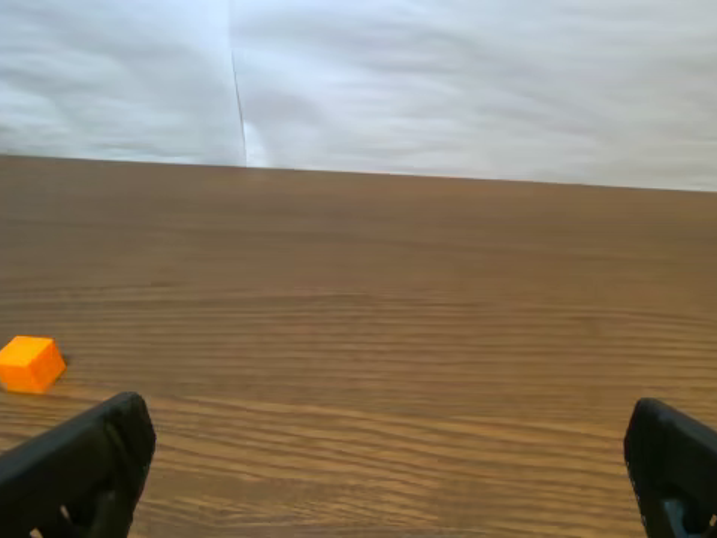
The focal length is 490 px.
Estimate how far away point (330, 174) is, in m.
0.628
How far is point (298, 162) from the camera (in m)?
0.639
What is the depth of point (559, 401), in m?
0.326
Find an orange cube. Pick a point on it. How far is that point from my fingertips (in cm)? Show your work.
Where the fingertips would meet: pixel (389, 424), depth ~ 9.9 cm
Orange cube: pixel (26, 365), depth ~ 31.2 cm
Forward = object depth - fingertip depth = 31.2 - 9.9 = 21.3 cm
Right of the fingertips ~ -23.2 cm
Down from the fingertips ~ 2.8 cm
Straight-line distance = sqrt(forward**2 + right**2 + down**2) = sqrt(21.3**2 + (-23.2)**2 + 2.8**2) = 31.6 cm
